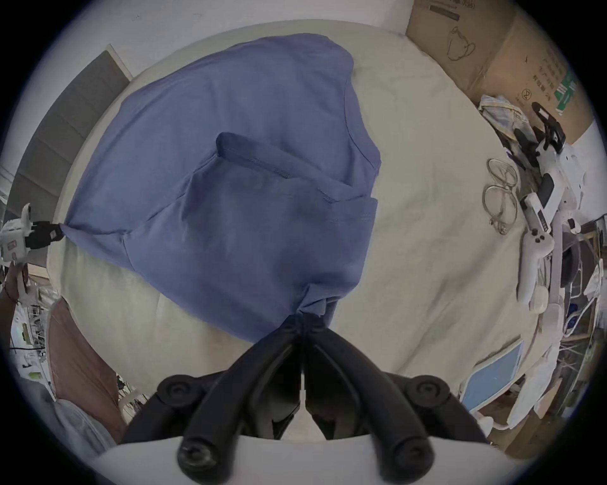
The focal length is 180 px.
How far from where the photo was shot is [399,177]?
0.149 metres

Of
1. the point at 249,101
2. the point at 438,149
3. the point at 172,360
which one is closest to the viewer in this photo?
the point at 172,360

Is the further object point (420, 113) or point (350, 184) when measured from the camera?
point (420, 113)

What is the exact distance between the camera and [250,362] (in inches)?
2.39

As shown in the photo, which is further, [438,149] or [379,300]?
[438,149]

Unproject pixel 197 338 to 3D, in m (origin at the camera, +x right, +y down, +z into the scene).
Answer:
(-0.093, 0.084, 0.125)

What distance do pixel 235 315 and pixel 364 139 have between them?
0.202 m

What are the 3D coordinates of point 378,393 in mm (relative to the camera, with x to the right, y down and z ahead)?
(25, 50, 42)

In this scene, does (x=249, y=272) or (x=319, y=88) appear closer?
(x=249, y=272)

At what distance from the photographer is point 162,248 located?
137 millimetres

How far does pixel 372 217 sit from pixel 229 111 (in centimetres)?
21.3

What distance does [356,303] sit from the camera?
128mm

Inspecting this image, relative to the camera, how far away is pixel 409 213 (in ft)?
0.463

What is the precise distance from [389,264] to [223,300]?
136 mm

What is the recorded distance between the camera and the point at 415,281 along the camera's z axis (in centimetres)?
12.9

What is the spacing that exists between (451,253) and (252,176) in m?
0.201

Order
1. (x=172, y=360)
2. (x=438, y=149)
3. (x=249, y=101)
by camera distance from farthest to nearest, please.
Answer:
1. (x=249, y=101)
2. (x=438, y=149)
3. (x=172, y=360)

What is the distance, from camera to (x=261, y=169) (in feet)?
0.507

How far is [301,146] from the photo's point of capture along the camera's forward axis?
0.161 metres

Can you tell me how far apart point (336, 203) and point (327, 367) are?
0.118 m

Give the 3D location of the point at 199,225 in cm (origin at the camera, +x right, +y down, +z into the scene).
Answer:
(-9.1, -1.5, 14.1)

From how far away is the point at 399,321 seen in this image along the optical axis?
12.3 centimetres

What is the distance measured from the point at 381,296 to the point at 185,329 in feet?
0.561
